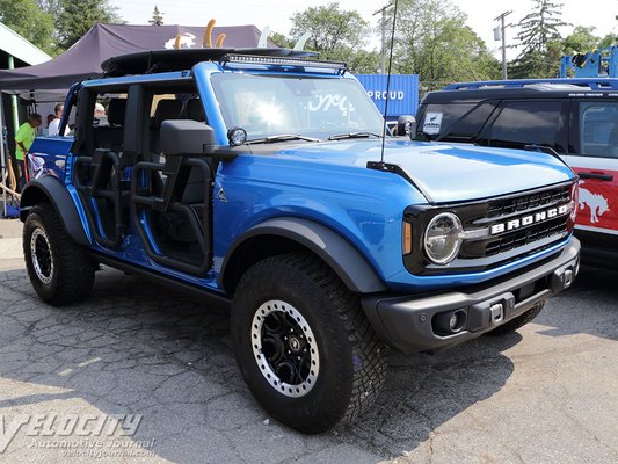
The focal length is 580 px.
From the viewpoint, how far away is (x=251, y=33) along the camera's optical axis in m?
12.5

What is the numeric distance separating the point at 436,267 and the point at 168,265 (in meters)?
1.99

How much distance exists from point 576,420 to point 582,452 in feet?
1.14

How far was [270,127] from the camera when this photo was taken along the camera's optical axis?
3.73 meters

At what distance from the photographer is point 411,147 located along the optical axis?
3698 millimetres

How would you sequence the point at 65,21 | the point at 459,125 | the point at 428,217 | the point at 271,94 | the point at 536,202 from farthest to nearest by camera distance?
the point at 65,21, the point at 459,125, the point at 271,94, the point at 536,202, the point at 428,217

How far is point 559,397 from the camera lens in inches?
136

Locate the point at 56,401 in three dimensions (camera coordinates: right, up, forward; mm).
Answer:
(-1487, -999, 3456)

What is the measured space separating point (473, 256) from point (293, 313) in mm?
934

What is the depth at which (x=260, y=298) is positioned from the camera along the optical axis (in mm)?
3095

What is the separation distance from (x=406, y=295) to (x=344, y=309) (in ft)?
0.98

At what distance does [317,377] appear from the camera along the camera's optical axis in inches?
114

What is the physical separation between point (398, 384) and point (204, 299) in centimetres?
133

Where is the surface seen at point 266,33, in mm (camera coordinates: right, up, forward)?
(-381, 1766, 5196)

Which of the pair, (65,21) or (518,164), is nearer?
(518,164)

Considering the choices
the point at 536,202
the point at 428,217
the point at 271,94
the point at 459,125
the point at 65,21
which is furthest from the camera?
the point at 65,21

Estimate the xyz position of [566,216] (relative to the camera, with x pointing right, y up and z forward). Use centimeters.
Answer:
(160, 10, 361)

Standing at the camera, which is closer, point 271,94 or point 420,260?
point 420,260

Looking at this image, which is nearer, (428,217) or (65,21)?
(428,217)

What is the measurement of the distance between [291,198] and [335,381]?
94 centimetres

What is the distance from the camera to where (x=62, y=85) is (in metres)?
9.94

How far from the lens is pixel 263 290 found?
10.0 ft

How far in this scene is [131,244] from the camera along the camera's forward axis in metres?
4.40
